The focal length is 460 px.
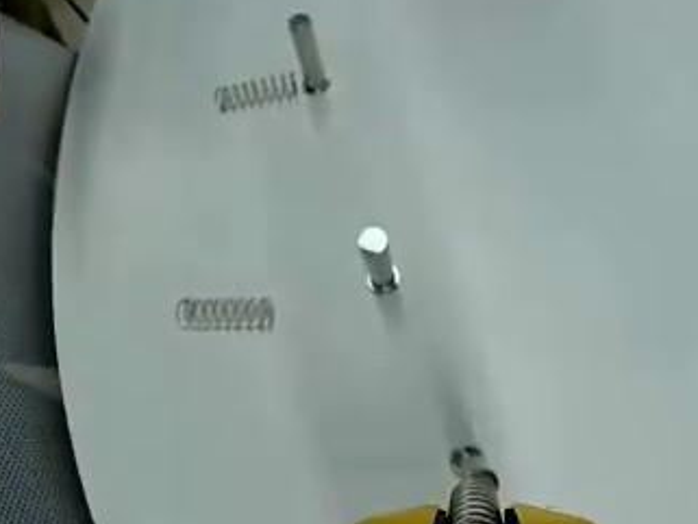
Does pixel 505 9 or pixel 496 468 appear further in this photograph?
pixel 505 9

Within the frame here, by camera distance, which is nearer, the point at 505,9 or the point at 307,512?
the point at 307,512

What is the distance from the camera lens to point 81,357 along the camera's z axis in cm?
24.5

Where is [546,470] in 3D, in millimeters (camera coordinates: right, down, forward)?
(92, 101, 190)

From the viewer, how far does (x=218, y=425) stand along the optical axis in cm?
22.1

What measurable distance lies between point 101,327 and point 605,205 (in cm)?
30.1

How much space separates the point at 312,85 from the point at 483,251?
0.144 meters

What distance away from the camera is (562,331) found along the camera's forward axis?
209 millimetres

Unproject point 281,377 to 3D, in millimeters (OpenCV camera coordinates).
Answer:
(-35, 56, 224)

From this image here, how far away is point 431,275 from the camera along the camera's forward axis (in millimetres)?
228

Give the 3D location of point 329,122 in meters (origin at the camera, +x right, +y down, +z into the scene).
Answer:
(-0.014, -0.082, 0.264)

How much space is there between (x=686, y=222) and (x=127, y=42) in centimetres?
43.2

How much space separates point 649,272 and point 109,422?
1.036ft

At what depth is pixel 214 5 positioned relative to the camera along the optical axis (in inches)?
12.58

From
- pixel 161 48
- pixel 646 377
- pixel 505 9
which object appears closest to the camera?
pixel 646 377

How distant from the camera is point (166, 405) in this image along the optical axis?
0.228 m

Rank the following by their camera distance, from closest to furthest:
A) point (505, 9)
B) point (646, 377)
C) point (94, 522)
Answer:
point (646, 377) → point (94, 522) → point (505, 9)

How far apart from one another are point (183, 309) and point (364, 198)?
115 millimetres

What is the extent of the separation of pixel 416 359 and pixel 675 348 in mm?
140

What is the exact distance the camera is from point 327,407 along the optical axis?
0.216 meters

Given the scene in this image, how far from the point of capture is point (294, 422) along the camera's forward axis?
21.6 centimetres

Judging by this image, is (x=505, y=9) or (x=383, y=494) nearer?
(x=383, y=494)

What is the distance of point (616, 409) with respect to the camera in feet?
0.633
